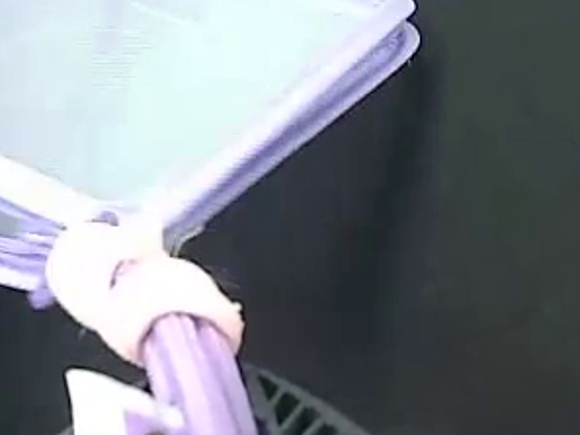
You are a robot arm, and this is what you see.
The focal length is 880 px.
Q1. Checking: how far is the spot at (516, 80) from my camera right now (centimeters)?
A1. 34.7 cm

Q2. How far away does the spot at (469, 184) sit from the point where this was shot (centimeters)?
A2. 32.3 cm

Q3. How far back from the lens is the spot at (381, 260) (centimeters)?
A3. 30.6 cm

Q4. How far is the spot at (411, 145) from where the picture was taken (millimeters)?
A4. 331 mm

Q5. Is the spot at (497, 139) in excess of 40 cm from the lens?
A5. no

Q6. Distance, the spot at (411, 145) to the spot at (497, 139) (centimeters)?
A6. 3.2 cm

